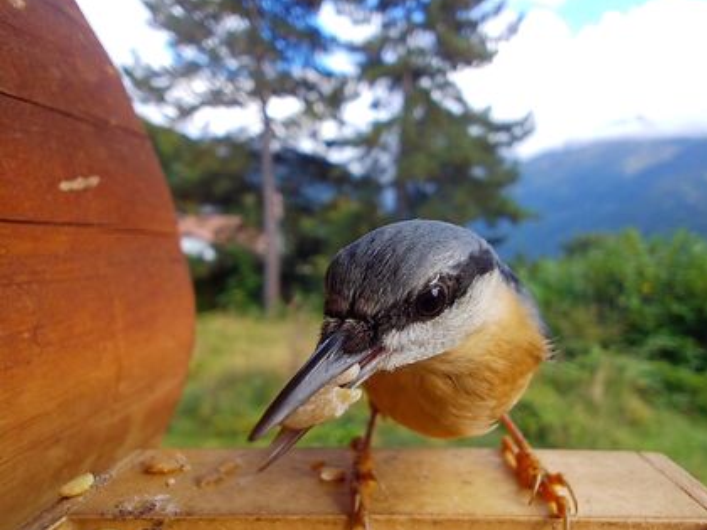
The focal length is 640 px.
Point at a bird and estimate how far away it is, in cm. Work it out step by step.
Pixel: (421, 354)
Endpoints: (324, 307), (573, 492)
Span in the image = √((573 - 324)² + (492 - 307)²) = 310 px
Actual span ≈ 6.4 cm
Distance from the camera = focal length × actual span / span in the image = 640 × 6.4 / 310 = 13.2 cm
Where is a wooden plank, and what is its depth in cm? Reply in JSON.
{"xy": [406, 508], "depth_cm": 14.4}
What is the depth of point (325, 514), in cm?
14.2
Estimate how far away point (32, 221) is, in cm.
12.9
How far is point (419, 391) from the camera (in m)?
0.146
